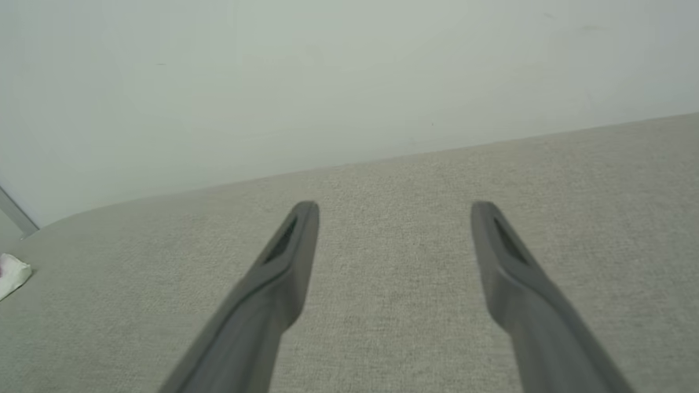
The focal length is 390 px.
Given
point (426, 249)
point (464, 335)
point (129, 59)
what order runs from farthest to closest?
point (129, 59) > point (426, 249) > point (464, 335)

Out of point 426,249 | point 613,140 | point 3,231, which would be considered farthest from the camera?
point 3,231

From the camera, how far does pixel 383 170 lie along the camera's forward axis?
0.448 metres

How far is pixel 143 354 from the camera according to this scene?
12.29 inches

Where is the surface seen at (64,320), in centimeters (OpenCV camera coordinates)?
(-27.3, 11.9, 38.9)

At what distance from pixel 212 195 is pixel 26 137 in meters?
0.579

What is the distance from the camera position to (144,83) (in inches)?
27.14

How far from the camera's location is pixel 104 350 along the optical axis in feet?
1.093

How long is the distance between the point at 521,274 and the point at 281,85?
599 millimetres

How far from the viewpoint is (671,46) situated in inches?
17.69

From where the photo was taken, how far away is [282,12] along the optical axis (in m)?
0.558

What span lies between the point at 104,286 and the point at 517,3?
22.99 inches

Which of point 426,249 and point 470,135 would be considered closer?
point 426,249

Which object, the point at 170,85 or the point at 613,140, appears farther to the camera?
the point at 170,85

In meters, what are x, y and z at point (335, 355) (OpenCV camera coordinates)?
(-0.009, 0.104, 0.253)

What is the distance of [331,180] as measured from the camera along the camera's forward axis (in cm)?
46.6

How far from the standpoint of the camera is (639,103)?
0.498m

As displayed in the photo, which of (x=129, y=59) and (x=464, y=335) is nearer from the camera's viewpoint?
(x=464, y=335)

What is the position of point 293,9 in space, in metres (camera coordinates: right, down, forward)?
(-0.080, -0.267, 0.551)

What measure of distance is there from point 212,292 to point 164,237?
15.9 centimetres

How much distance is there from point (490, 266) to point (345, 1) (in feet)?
1.732

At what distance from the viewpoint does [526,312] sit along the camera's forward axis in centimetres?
7.3

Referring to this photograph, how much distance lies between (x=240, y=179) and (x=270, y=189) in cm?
28.6
